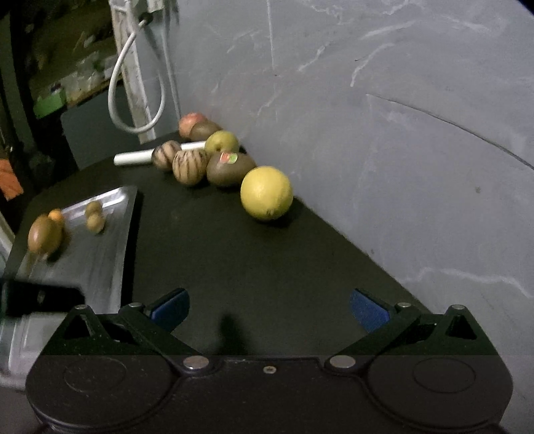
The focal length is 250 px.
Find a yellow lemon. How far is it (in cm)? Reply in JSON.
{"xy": [266, 193], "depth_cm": 24.8}
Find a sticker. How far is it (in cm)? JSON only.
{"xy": [228, 158], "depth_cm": 30.4}
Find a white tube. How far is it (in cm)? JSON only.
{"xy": [133, 157], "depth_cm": 41.6}
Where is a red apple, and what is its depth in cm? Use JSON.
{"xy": [191, 123], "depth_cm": 45.4}
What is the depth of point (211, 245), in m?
0.255
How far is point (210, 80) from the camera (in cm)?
39.9
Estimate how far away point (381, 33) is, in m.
0.120
